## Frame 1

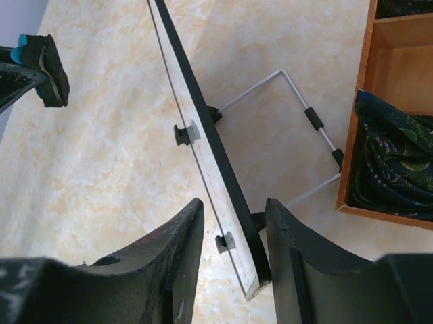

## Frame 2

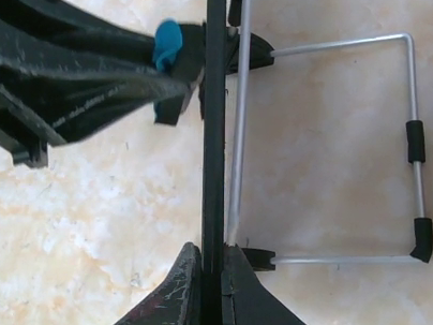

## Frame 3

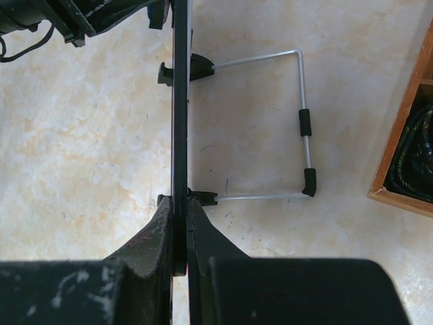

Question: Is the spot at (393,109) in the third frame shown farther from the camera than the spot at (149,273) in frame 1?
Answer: Yes

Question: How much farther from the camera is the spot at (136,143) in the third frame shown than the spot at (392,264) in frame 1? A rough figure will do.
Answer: 355 mm

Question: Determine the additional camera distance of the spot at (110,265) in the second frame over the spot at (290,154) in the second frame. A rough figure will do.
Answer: Roughly 55 mm

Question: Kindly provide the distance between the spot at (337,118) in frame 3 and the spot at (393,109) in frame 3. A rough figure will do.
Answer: Roughly 44 mm

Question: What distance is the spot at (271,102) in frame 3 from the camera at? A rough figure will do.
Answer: Roughly 317 mm

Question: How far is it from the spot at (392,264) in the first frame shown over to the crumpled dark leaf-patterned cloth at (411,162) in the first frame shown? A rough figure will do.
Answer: Roughly 200 mm

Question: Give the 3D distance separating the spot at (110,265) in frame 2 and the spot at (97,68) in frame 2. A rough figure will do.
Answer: Roughly 208 mm

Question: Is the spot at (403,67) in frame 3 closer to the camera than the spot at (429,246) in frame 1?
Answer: No

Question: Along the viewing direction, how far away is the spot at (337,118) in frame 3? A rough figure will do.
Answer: Roughly 286 mm

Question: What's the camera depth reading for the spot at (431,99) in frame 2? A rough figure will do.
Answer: Roughly 297 mm

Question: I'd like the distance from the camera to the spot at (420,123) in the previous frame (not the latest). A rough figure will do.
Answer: Roughly 293 mm

